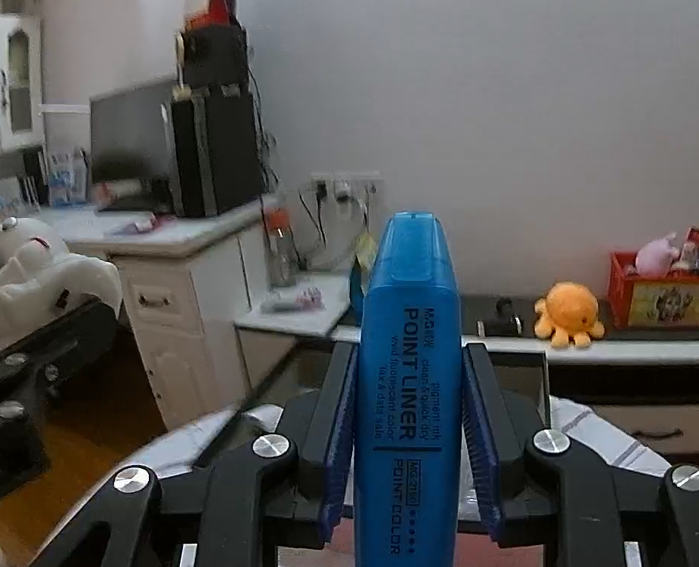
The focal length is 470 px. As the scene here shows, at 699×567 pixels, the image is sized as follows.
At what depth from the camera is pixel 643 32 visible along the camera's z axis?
3.274 feet

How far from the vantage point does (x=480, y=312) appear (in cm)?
131.6

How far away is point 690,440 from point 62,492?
1.92 m

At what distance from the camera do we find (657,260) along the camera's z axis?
1.07 metres

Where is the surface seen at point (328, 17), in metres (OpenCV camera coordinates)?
(-0.087, -0.834, 1.304)

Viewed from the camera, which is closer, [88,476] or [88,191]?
[88,476]

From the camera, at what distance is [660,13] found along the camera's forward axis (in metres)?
0.96

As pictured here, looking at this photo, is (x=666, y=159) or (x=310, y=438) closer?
(x=310, y=438)

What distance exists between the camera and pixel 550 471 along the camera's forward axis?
67 millimetres

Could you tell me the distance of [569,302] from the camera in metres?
1.09

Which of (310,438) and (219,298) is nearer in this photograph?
(310,438)

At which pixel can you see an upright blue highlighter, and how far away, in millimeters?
(407, 396), 98 millimeters

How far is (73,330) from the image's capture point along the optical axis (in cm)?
13.0

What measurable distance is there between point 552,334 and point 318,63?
1076 millimetres

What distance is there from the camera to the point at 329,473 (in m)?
0.07

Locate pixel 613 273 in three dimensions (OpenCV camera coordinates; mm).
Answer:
(769, -17, 1214)

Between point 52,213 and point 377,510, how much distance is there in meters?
2.16

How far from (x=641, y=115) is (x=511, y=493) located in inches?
55.34
